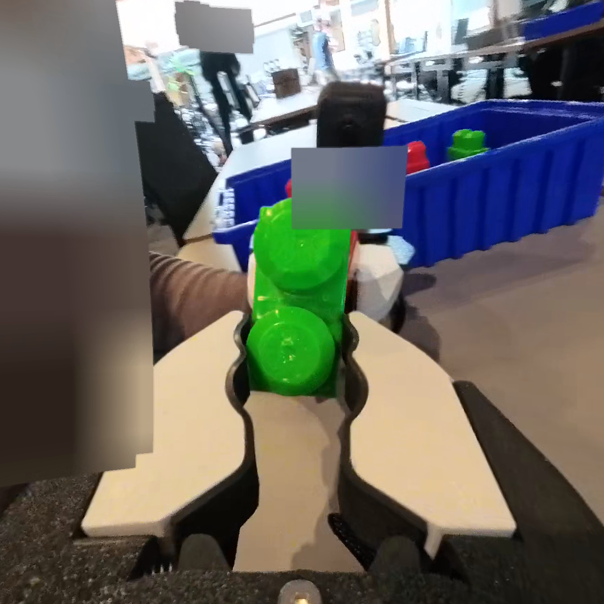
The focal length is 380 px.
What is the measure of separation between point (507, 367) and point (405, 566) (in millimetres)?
251

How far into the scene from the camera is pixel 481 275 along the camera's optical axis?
0.381m

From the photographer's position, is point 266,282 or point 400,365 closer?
point 400,365

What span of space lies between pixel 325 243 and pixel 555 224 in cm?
41.6

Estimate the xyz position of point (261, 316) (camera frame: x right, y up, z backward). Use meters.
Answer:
(-0.014, -0.006, -0.126)

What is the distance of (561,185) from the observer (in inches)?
15.82

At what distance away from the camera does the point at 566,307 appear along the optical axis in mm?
309

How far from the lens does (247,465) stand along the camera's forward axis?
6.8 cm

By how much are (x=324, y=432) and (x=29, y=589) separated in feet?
0.716

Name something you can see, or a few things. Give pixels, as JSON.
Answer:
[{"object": "green block", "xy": [468, 144]}, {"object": "red block", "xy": [416, 155]}]

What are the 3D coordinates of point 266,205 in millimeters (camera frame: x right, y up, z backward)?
(-56, 145, -605)

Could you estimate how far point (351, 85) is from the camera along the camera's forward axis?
24.9 cm

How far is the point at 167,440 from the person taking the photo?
74 millimetres

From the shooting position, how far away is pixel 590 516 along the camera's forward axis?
6.0cm

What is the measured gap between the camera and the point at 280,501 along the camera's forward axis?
215 millimetres

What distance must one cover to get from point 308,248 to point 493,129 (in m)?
0.586
